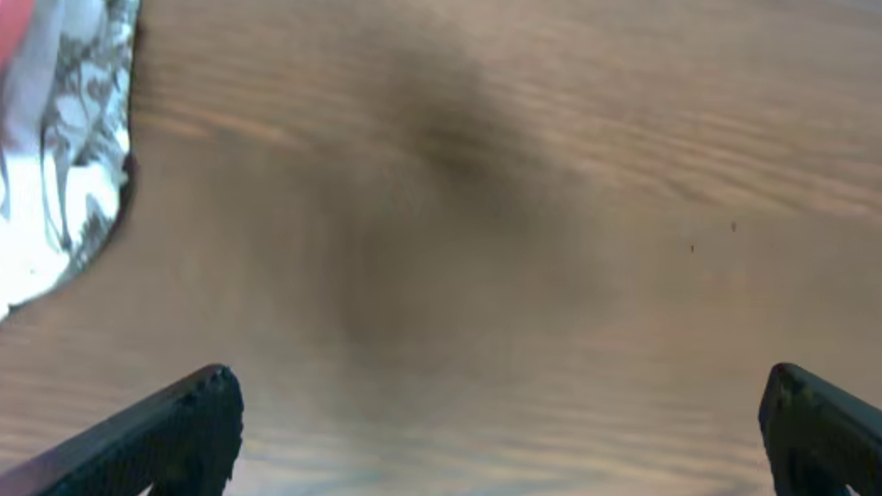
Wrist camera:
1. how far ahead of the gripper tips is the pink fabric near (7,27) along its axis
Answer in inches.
8 in along the approach axis.
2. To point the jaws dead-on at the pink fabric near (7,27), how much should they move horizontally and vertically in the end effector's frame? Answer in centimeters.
To line the gripper up with the pink fabric near (7,27) in its own frame, it should move 23 cm to the left and 3 cm up.
